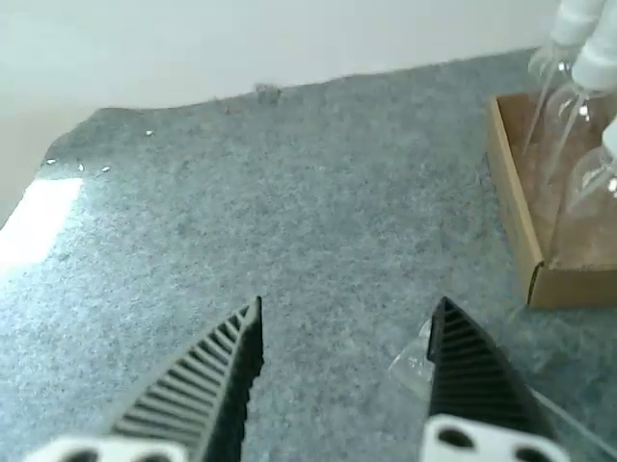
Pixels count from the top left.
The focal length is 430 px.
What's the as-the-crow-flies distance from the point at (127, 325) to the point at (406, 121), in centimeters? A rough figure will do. 33 cm
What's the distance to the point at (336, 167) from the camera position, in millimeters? 424 mm
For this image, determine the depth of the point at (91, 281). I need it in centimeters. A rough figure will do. 40 cm
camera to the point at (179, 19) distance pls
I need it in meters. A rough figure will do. 0.56 m
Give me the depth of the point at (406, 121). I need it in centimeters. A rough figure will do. 44 cm
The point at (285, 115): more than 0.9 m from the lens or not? no
